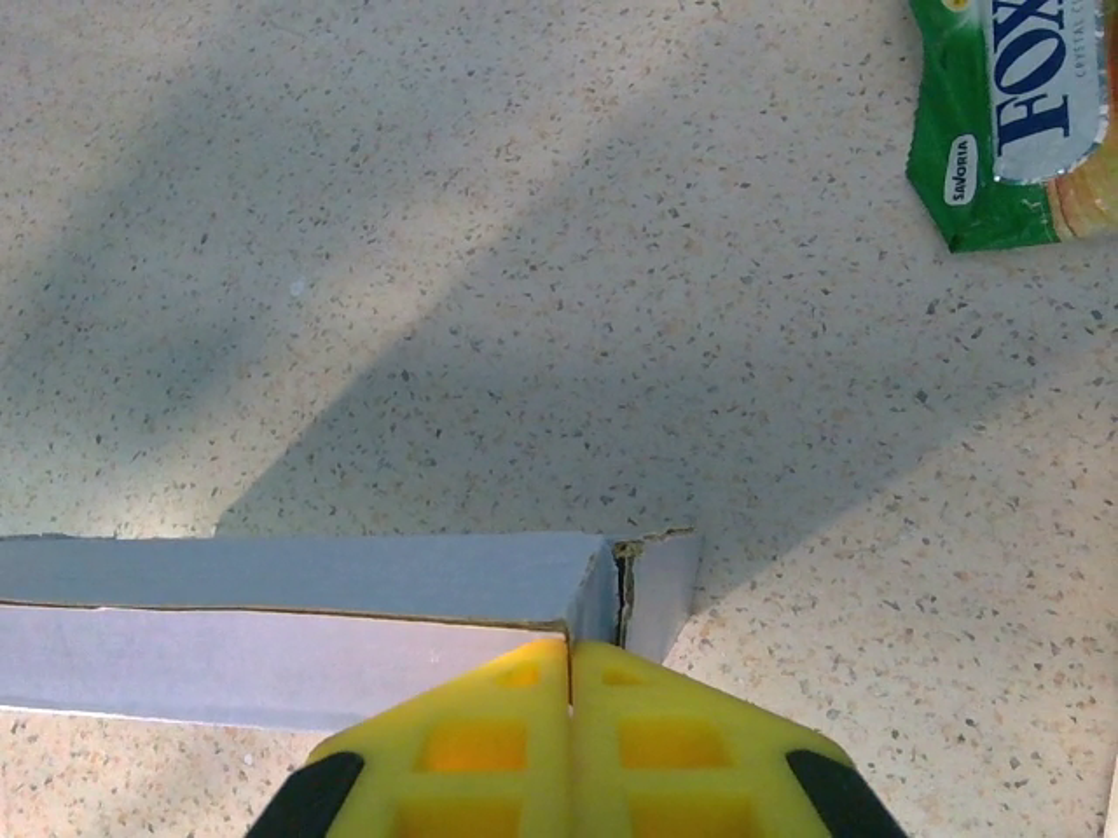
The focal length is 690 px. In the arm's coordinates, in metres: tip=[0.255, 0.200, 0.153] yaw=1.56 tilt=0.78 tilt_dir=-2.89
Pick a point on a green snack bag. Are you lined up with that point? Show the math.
Green snack bag: at (1024, 105)
Spot straight below the gripper: (680, 649)
Gap right in the image ≈ 0.123 m
Gap up in the image ≈ 0.167 m
Image right, in the arm's axes = (cos(yaw), sin(yaw)) = (cos(1.56), sin(1.56)) = (0.011, 1.000)
Image up, in the arm's axes = (-sin(yaw), cos(yaw)) = (-1.000, 0.011)
Move = gap right * image right + gap up * image up = 0.123 * (0.011, 1.000) + 0.167 * (-1.000, 0.011) = (-0.166, 0.125) m
New position = tip + move = (0.255, 0.200) + (-0.166, 0.125) = (0.089, 0.325) m
Distance to move = sqrt((-0.166)^2 + 0.125^2) = 0.208 m
Lined up (within 0.02 m)? 0.208 >= 0.02, so no
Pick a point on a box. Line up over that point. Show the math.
Box: at (296, 603)
Spot straight below the gripper: (680, 649)
Gap right in the image ≈ -0.044 m
Gap up in the image ≈ 0.011 m
Image right, in the arm's axes = (cos(yaw), sin(yaw)) = (cos(1.56), sin(1.56)) = (0.011, 1.000)
Image up, in the arm's axes = (-sin(yaw), cos(yaw)) = (-1.000, 0.011)
Move = gap right * image right + gap up * image up = -0.044 * (0.011, 1.000) + 0.011 * (-1.000, 0.011) = (-0.011, -0.044) m
New position = tip + move = (0.255, 0.200) + (-0.011, -0.044) = (0.244, 0.156) m
Distance to move = sqrt((-0.011)^2 + (-0.044)^2) = 0.045 m
Lined up before moving (within 0.02 m)? 0.045 >= 0.02, so no
